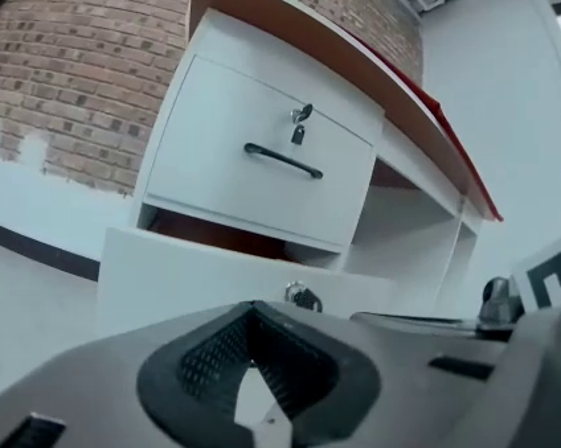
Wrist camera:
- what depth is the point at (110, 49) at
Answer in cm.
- 43.7 centimeters
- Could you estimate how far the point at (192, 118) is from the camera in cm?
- 19.0 centimeters
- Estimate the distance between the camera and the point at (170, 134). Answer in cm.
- 18.4 centimeters
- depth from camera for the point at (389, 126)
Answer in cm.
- 34.6 centimeters
